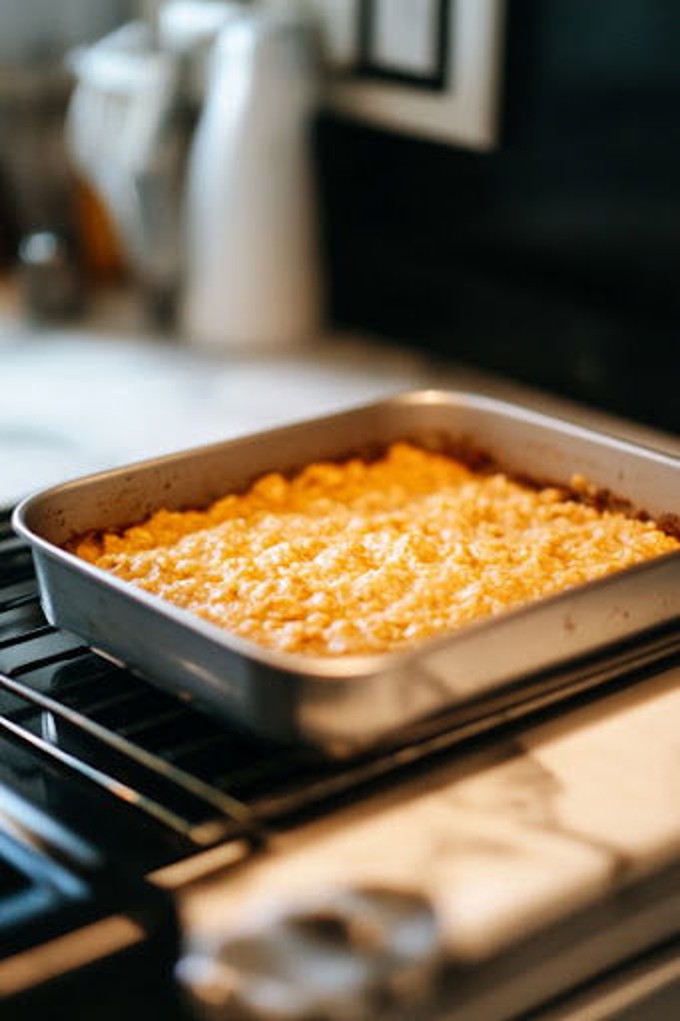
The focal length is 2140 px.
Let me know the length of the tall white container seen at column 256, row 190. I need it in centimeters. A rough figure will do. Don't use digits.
twenty-five centimetres

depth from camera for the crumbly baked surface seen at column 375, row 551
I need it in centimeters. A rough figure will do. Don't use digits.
one hundred nine centimetres

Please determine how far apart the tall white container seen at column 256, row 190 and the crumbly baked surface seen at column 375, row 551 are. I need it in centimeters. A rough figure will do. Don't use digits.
fifty-two centimetres

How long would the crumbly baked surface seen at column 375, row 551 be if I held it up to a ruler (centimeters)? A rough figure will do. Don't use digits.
thirty centimetres

